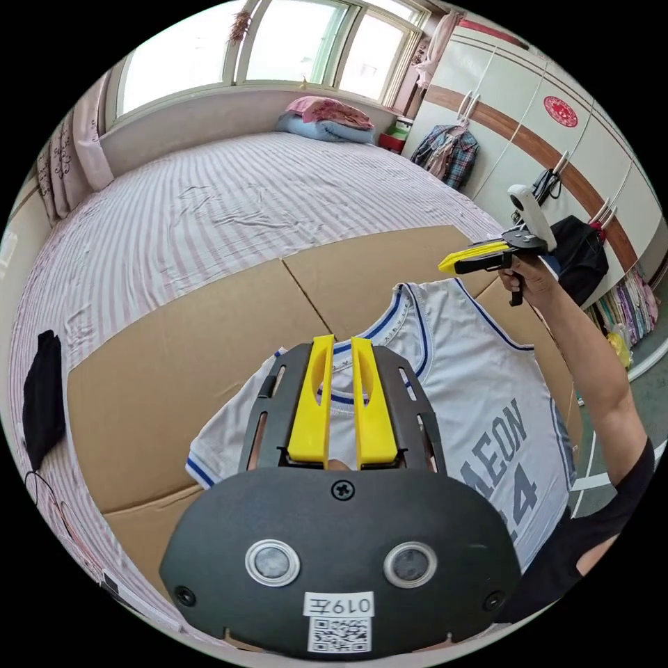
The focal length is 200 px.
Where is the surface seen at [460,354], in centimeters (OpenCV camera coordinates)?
(19.4, 2.3, 27.0)

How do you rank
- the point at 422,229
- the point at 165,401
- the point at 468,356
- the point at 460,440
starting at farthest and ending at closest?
the point at 422,229, the point at 468,356, the point at 460,440, the point at 165,401

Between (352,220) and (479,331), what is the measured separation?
0.372 meters

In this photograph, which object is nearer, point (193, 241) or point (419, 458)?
point (419, 458)

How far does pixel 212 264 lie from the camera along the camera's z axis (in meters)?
0.288

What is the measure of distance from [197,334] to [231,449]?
5.67 inches

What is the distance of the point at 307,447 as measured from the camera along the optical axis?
2.49 inches

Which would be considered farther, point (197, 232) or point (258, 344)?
point (197, 232)

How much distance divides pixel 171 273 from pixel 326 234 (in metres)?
0.314

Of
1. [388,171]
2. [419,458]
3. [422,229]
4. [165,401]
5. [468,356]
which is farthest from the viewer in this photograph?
[388,171]

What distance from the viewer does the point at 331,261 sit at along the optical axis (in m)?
0.305

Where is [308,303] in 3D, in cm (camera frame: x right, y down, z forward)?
(-3.7, -4.9, 26.0)

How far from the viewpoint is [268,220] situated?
0.369 metres

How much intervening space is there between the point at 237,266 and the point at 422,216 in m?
0.573

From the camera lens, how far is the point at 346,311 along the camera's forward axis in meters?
0.267

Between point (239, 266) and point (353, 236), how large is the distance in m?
0.246

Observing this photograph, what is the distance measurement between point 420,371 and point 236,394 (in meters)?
0.224

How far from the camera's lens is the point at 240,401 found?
181mm

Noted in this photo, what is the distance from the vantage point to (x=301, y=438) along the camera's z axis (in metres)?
0.067

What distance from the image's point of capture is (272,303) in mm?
249

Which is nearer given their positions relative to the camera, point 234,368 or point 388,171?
point 234,368

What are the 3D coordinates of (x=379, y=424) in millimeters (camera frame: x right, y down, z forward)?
(17, 33, 71)

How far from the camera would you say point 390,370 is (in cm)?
9.5
